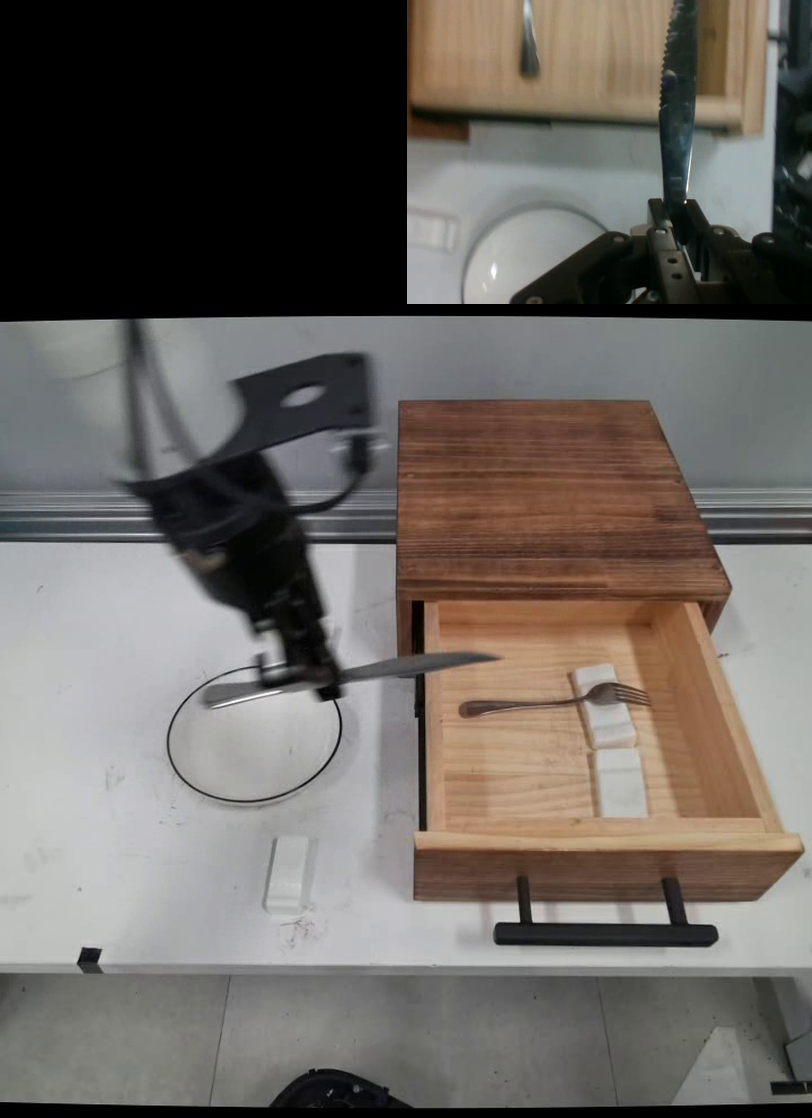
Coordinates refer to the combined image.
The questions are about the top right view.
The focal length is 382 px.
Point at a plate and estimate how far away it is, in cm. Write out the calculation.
Location: (527, 252)
Endpoints: (461, 289), (574, 206)
Apparent span = √((574 - 461)² + (289 - 206)²) = 140 px
Physical span ≈ 14.1 cm
Depth = focal length × physical span / apparent span = 382 × 14.1 / 140 = 38.5 cm
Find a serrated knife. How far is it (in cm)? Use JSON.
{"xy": [677, 114], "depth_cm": 16.5}
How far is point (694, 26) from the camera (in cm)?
16.2
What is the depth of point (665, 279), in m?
0.103
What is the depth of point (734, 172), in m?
0.405
